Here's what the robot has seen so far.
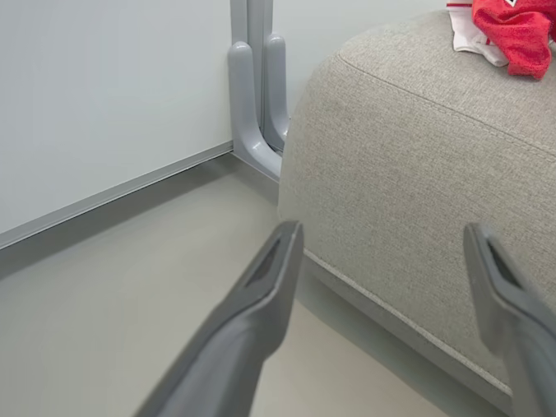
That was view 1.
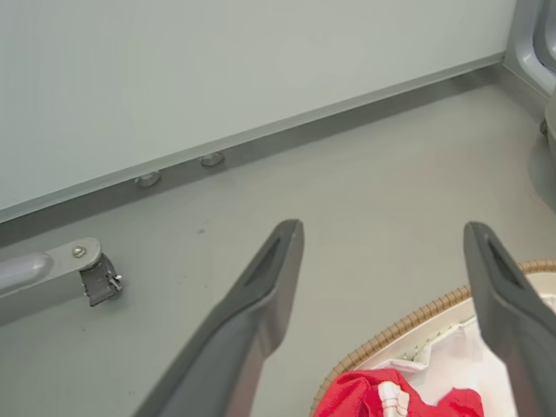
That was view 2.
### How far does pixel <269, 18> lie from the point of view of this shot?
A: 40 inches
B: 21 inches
B

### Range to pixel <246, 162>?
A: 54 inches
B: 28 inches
B

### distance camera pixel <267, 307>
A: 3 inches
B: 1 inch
A

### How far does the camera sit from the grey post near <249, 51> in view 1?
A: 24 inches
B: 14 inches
A

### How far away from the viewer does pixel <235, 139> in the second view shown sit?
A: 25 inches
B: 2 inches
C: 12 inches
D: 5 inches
A

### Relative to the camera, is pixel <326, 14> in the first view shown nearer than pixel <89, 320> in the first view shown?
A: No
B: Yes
A

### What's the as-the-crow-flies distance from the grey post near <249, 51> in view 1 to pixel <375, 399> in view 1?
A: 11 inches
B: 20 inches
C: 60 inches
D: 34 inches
B

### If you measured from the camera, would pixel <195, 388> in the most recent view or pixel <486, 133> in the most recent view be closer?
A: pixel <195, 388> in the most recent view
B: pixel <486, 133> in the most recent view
A

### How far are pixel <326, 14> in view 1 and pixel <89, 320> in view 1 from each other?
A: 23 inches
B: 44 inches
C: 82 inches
A

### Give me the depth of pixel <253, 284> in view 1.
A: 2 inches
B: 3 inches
B

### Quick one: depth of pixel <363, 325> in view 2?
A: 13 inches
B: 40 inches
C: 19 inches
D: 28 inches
C

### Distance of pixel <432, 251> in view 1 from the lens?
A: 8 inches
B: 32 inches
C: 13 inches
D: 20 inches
C

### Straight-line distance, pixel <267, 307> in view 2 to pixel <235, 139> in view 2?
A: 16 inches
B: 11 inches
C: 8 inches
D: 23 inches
D

